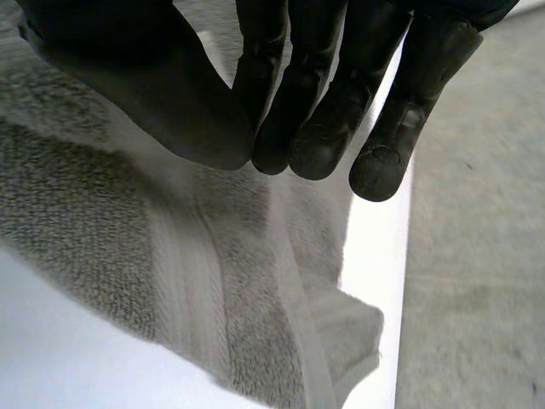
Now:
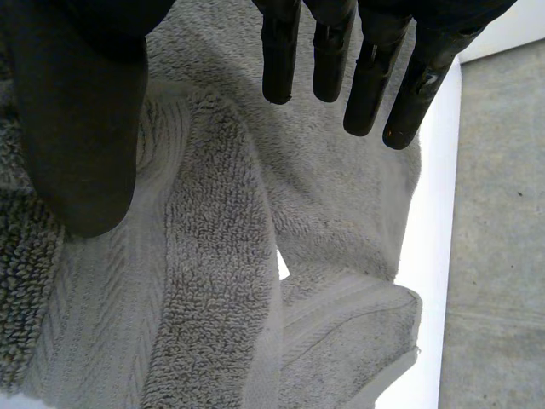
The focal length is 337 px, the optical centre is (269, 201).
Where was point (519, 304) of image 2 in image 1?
[468, 265]
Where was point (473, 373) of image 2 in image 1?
[428, 330]
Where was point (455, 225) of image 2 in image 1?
[413, 198]
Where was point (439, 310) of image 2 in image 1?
[398, 276]
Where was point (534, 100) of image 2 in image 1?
[482, 78]
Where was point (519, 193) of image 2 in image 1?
[469, 166]
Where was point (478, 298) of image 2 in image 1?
[433, 263]
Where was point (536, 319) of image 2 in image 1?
[482, 277]
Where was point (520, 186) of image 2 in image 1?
[469, 158]
